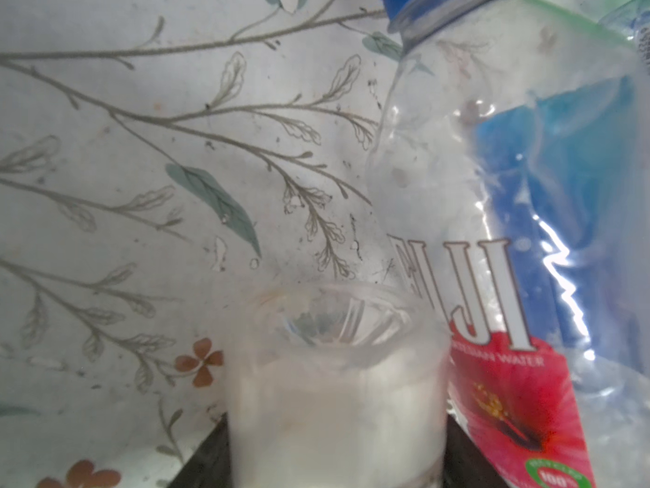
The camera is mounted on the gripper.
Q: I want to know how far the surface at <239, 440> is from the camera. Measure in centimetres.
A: 6.9 cm
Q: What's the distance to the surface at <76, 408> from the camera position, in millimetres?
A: 91 mm
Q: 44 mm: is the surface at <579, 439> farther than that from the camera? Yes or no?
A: yes
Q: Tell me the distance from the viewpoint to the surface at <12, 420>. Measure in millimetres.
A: 86 mm
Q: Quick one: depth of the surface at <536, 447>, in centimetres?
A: 7.2 cm
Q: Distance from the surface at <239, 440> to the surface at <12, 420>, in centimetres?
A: 6.5 cm
